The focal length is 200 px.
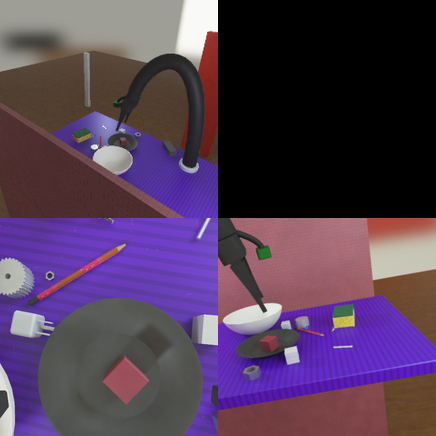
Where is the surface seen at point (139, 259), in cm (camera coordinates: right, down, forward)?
(3.5, -7.7, 23.1)

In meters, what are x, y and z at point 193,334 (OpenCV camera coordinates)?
(0.090, 0.008, 0.219)

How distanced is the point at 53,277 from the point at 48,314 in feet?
0.142

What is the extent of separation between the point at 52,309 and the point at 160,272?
0.130 meters

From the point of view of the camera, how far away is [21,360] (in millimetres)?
232

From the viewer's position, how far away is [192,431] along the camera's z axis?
22.1 cm

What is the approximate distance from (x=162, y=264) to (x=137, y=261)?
0.028 metres

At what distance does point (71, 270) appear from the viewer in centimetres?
23.4

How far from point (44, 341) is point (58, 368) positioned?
3.8 centimetres

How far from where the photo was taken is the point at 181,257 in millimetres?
229

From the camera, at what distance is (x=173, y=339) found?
20.9cm

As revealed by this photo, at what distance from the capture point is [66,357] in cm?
22.0

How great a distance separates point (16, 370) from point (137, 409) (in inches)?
5.70

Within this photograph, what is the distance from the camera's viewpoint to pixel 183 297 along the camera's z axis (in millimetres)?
227

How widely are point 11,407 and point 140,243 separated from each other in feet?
0.702

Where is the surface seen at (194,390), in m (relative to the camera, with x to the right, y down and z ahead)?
(0.084, 0.063, 0.203)

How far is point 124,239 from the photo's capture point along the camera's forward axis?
0.233 meters

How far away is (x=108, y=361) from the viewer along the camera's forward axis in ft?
0.734
